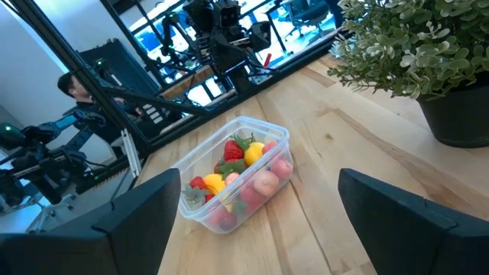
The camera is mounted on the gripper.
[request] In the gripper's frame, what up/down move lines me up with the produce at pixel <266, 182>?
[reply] 11.1 cm down
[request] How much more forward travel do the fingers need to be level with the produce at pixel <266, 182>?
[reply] 18.2 cm
